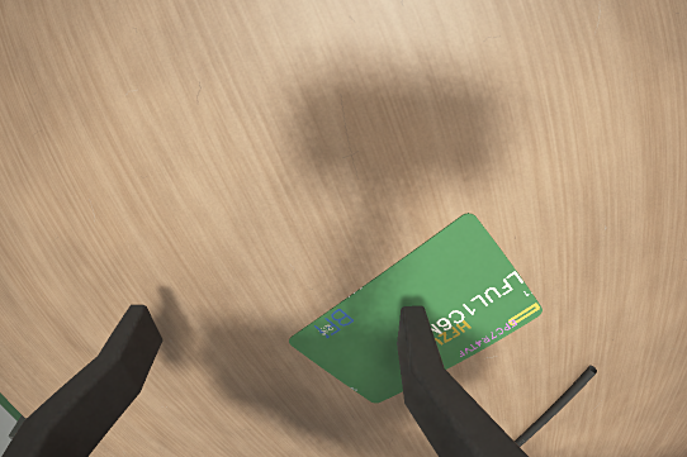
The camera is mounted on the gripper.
1. Is the gripper pointing at the point at (477,210) tightly enough, meaning within 4.3 cm?
(A) Yes
(B) No
B
2. Gripper needs to go left or right to reach the card?
(A) left
(B) right
B
3. Does the point at (392,124) lie left or right of the jaws?
(A) right
(B) left
A
4. Is the gap between the fingertips and the point at (411,20) smaller than 20 cm?
(A) Yes
(B) No
A
